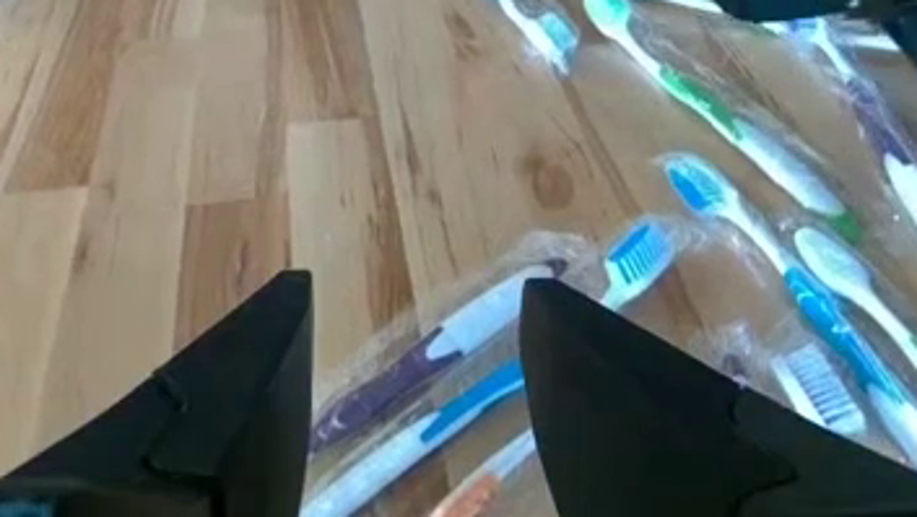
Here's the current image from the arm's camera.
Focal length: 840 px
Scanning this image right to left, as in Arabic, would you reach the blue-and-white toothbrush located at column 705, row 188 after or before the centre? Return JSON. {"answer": "before"}
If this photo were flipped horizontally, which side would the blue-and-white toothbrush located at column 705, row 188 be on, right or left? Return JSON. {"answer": "left"}
